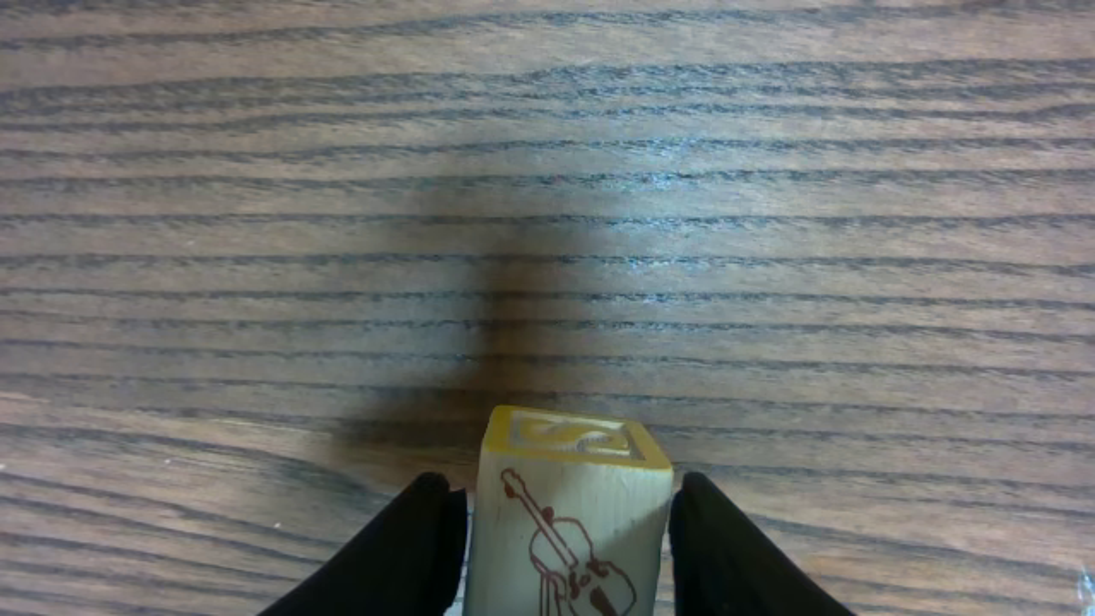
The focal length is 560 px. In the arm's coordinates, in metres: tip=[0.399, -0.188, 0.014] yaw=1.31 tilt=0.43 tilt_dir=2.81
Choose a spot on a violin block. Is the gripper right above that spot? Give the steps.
Violin block: pixel (575, 471)
Spot straight below the gripper: (543, 505)
Offset right in the image ≈ 0.005 m
Offset up in the image ≈ 0.010 m
Image right, in the arm's axes = (cos(yaw), sin(yaw)) = (cos(1.31), sin(1.31)) = (0.258, 0.966)
Image up, in the arm's axes = (-sin(yaw), cos(yaw)) = (-0.966, 0.258)
Move = offset right × image right + offset up × image up = 0.005 × (0.258, 0.966) + 0.010 × (-0.966, 0.258) = (-0.008, 0.007) m
Target = tip + move = (0.399, -0.188) + (-0.008, 0.007) = (0.391, -0.181) m
Length of the move = √((-0.008)² + 0.007²) = 0.011 m
Lined up (within 0.02 m)? 0.011 < 0.02, so yes
